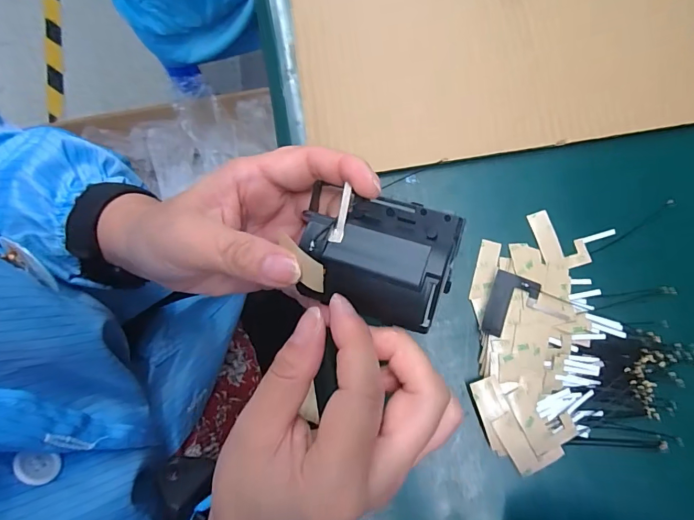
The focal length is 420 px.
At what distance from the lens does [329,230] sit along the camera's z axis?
179 millimetres

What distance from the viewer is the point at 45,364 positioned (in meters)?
0.22

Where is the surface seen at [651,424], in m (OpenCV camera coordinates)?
(0.186, 0.101, 0.249)

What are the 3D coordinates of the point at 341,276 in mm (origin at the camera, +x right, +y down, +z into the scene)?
(-2, 7, 176)

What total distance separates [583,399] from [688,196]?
156 mm

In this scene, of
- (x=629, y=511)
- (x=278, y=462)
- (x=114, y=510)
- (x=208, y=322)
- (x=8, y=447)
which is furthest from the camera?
(x=208, y=322)

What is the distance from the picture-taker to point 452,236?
17.6cm

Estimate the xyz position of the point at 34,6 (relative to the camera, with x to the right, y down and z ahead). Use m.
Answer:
(-0.931, -0.760, 1.299)

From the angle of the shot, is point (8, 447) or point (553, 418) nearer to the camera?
point (8, 447)

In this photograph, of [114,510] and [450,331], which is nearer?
[114,510]

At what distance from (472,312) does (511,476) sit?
10.1 cm

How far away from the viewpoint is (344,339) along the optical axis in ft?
0.53

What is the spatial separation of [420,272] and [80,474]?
0.20 m

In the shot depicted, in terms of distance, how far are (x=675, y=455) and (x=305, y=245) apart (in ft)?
0.84

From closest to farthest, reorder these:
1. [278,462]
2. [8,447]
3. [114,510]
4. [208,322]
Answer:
[278,462] < [8,447] < [114,510] < [208,322]

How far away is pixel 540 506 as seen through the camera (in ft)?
0.81

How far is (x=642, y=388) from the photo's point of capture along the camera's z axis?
0.821 feet

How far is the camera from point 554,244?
0.27 meters

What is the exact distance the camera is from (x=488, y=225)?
11.01 inches

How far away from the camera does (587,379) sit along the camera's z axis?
0.25 meters

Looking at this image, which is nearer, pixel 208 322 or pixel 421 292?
pixel 421 292

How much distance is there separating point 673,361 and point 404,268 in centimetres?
20.6
